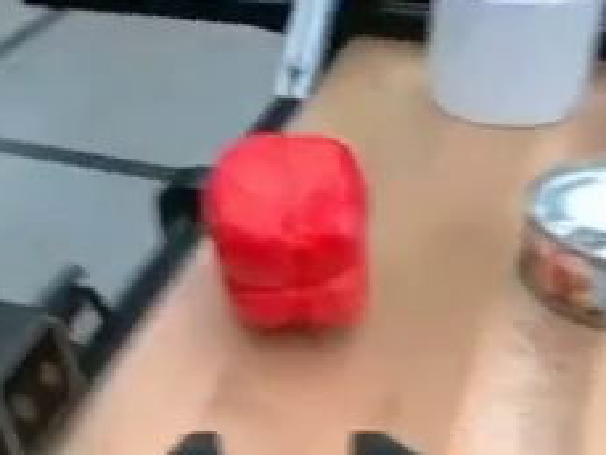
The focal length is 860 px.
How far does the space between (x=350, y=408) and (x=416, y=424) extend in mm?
26

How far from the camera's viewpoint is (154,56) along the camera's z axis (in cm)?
268.5

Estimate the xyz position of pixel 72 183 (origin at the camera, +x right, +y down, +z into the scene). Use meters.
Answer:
(-0.574, -0.107, 2.088)

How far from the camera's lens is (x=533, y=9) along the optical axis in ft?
1.605

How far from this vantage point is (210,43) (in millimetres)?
2767

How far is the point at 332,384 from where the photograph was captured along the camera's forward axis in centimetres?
34.0

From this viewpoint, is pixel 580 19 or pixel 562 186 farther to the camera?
pixel 580 19

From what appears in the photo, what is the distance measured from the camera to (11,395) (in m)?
0.279

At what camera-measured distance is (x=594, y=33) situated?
1.702 feet

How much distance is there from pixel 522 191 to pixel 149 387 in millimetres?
231

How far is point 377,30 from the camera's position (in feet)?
2.093

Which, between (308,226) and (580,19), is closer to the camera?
(308,226)

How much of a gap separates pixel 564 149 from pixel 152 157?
1.769m

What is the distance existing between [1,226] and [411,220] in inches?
65.75

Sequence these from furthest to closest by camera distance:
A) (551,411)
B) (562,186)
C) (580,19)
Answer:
(580,19) > (562,186) > (551,411)

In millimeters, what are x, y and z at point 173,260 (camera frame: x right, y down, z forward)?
(-64, 17, 412)

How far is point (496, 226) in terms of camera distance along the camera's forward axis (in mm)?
438

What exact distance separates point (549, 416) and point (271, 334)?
0.116 meters

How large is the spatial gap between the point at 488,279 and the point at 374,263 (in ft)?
0.170

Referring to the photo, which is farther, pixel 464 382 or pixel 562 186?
pixel 562 186

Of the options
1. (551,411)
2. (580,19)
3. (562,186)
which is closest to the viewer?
(551,411)

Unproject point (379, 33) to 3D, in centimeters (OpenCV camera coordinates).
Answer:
(5.2, -13.6, 63.8)

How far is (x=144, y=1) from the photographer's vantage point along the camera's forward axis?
694 mm
